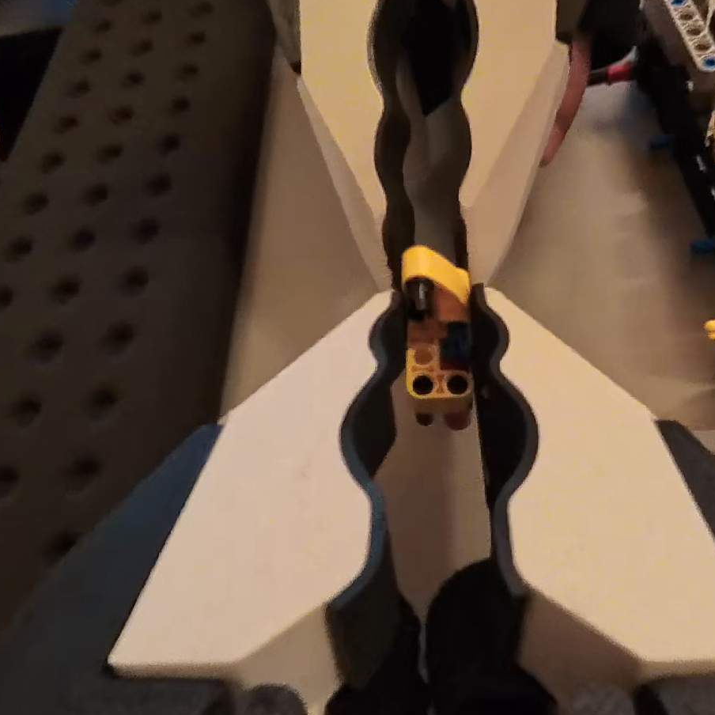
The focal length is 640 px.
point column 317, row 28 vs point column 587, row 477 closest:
point column 587, row 477
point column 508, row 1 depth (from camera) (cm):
14.5
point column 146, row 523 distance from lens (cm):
8.3
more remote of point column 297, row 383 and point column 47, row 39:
point column 47, row 39
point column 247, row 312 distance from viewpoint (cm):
22.8
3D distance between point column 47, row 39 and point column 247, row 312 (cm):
27.6
